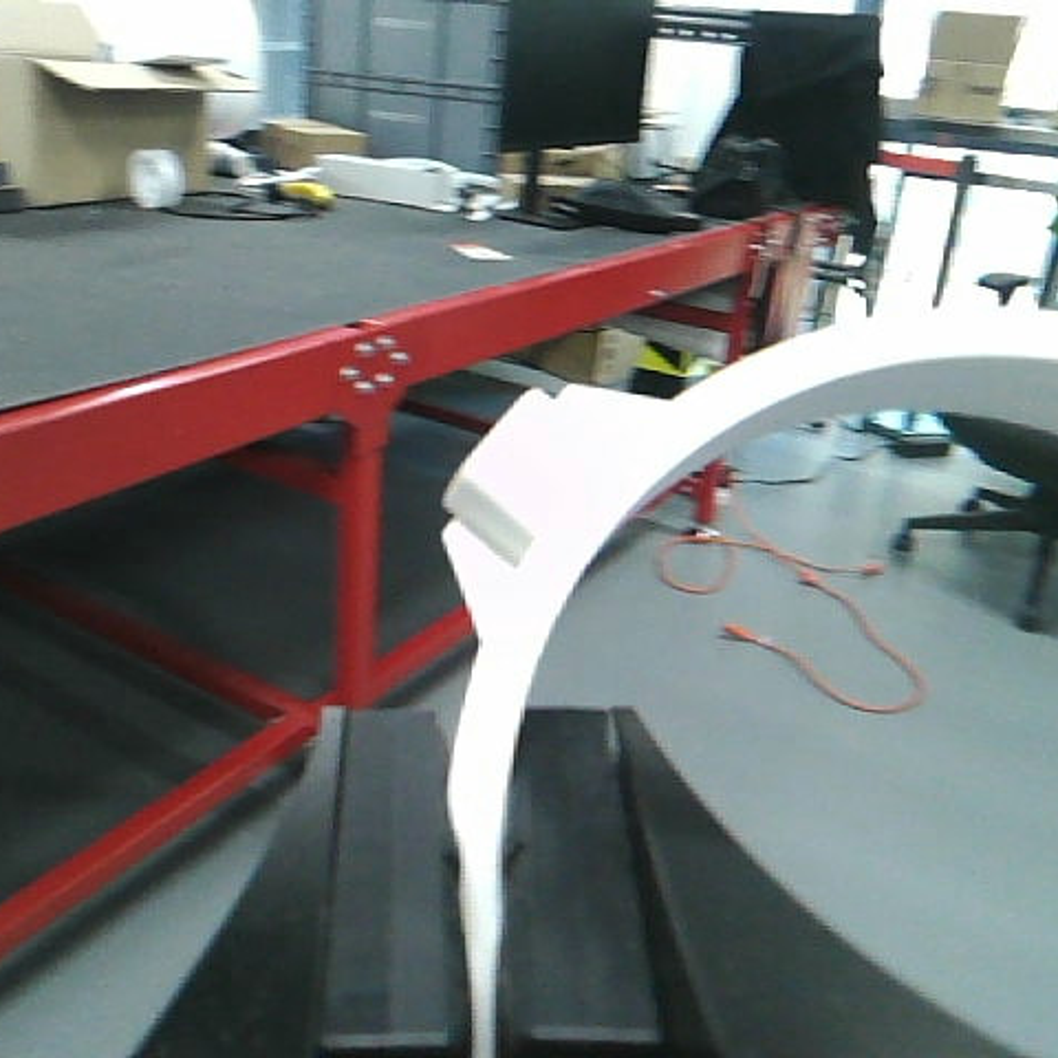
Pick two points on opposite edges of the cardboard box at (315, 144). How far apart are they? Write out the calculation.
Real size ~ 25.5 cm
Edges: (261, 144), (366, 144)
Apparent size = 366 - 261 = 105 px
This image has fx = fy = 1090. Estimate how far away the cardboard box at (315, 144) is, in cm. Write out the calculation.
Distance from the camera = focal length * real size / apparent size = 1090 * 25.5 / 105 = 264.7 cm
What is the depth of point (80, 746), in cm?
177.0
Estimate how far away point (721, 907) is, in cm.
8.2
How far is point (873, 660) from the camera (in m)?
2.24
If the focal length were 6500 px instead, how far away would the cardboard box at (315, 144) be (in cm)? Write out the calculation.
Distance from the camera = focal length * real size / apparent size = 6500 * 25.5 / 105 = 1578.6 cm
